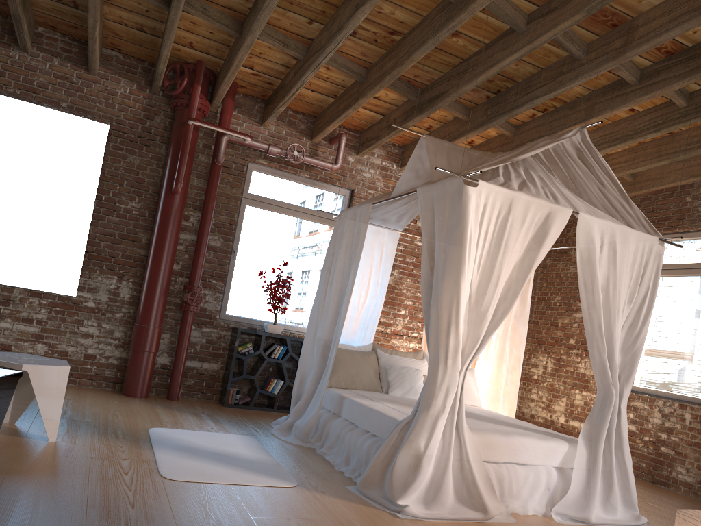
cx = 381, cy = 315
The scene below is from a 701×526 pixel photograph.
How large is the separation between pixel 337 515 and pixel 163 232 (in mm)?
3839

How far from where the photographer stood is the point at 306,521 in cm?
316

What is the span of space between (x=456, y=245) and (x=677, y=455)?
3.86 m

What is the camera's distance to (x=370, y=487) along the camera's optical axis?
3.84 m

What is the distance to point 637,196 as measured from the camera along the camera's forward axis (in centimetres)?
710

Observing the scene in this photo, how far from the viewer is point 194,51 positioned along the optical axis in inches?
228

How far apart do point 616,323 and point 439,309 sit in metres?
1.41

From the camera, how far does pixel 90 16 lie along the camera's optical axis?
4872 mm

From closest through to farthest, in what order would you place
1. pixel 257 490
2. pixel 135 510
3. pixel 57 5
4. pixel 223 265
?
pixel 135 510, pixel 257 490, pixel 57 5, pixel 223 265

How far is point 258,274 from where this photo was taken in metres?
6.87

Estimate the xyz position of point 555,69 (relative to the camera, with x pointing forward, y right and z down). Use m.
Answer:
(5.00, 1.44, -2.03)

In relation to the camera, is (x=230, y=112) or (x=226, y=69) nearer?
(x=226, y=69)

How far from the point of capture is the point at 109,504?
9.55ft

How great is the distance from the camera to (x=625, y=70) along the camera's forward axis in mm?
4777

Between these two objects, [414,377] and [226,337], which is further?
[226,337]

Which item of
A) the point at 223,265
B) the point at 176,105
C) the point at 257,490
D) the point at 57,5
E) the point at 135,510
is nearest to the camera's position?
the point at 135,510

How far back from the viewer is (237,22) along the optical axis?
201 inches

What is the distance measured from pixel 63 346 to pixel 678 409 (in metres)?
6.21

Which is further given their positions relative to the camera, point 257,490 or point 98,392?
point 98,392

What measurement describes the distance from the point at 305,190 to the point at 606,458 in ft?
14.6

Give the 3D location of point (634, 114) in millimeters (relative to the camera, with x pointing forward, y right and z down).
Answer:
(5702, 2394, -1899)

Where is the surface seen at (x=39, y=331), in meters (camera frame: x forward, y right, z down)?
(5.90, -3.33, 0.16)

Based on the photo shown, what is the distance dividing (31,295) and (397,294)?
396 cm
